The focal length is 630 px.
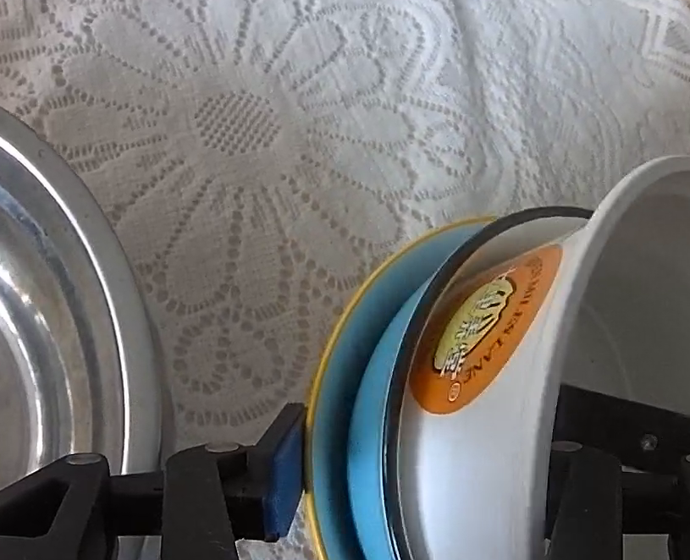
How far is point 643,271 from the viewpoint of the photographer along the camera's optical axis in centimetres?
17.6

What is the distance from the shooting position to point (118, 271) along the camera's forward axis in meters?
0.147

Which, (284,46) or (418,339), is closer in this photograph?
(418,339)

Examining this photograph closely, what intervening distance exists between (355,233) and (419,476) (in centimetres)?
14.9

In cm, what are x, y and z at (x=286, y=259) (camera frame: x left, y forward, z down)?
(2.2, 23.3, -0.8)

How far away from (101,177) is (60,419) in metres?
0.088

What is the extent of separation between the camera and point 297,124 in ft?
0.837

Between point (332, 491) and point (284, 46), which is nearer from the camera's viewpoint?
point (332, 491)

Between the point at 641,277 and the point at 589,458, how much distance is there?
0.335 ft

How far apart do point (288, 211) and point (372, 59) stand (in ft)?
0.313

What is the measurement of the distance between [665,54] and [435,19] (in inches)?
7.68

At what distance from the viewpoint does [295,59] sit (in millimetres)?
268

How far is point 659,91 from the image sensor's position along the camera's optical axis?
14.53 inches

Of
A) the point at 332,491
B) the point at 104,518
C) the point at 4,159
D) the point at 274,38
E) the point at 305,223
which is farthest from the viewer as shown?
the point at 274,38

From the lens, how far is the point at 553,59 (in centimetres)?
34.0

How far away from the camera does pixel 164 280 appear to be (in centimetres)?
21.3

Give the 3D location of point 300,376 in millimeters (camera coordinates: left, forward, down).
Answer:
(16, 220, 33)

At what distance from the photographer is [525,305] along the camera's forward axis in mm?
109

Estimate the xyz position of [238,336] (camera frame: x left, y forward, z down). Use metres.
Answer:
(0.037, 0.216, 0.019)

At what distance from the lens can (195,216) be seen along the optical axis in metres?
0.225

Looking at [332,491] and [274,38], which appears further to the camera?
[274,38]

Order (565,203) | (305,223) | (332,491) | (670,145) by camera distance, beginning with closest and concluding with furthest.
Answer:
(332,491) < (305,223) < (565,203) < (670,145)

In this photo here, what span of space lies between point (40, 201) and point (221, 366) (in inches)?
3.41
